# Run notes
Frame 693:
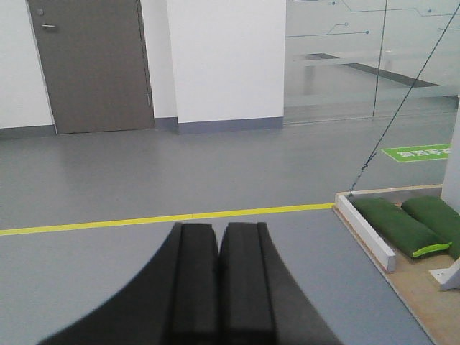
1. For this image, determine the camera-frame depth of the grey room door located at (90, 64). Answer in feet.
10 ft
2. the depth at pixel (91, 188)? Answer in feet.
7 ft
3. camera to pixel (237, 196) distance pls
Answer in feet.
7 ft
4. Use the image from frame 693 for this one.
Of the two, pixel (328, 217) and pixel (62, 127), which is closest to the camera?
Pixel (328, 217)
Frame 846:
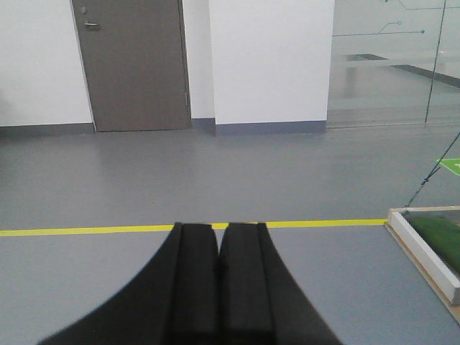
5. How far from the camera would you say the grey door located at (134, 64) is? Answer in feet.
10 ft
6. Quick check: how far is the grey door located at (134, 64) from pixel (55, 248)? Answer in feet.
6 ft
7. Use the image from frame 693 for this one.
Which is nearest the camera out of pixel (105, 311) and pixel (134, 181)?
Pixel (105, 311)
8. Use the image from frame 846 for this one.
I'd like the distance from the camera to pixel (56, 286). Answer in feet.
5 ft
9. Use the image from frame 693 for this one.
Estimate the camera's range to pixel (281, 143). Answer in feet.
9 ft
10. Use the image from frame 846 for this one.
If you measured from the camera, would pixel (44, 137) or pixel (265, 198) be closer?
Pixel (265, 198)
